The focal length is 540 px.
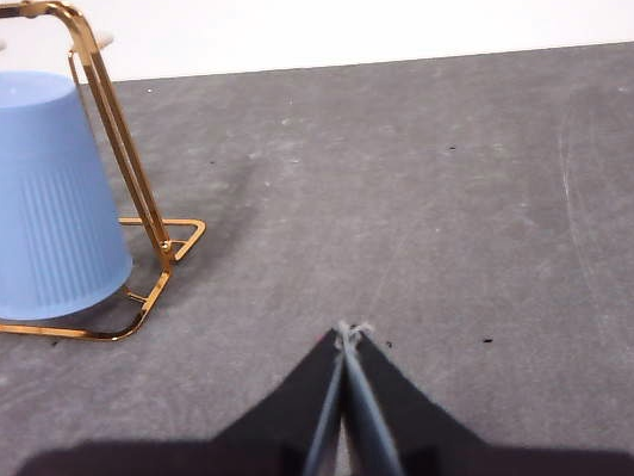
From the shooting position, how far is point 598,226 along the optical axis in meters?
0.356

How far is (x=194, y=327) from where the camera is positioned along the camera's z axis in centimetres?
32.4

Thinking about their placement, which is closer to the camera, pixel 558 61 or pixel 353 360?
pixel 353 360

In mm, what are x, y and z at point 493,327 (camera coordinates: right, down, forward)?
(98, 50, 292)

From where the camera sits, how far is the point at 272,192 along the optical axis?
45.1 centimetres

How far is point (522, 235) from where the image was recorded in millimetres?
358

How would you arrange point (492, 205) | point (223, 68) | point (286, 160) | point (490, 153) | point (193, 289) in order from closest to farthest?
point (193, 289) → point (492, 205) → point (490, 153) → point (286, 160) → point (223, 68)

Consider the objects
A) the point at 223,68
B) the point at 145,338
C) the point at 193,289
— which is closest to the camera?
the point at 145,338

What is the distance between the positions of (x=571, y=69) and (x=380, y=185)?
330 mm

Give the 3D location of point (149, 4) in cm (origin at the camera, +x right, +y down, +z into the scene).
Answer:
(-21.3, -30.0, 70.6)

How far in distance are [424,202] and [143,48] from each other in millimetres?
508

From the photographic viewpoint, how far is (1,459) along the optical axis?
26.3 cm

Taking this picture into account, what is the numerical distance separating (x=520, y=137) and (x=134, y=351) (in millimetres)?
369

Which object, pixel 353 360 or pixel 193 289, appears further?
pixel 193 289

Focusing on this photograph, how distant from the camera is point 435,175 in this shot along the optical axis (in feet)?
1.448

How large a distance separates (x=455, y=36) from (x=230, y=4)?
11.52 inches

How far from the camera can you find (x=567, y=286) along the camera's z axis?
0.312 m

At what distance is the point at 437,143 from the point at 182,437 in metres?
0.343

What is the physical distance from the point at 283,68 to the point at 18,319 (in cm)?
53.6

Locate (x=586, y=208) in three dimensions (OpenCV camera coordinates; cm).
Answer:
(19.3, -2.1, 37.5)

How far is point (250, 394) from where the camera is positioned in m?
0.277

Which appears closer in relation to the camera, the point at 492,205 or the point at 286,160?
the point at 492,205

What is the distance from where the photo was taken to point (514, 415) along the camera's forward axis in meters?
0.245
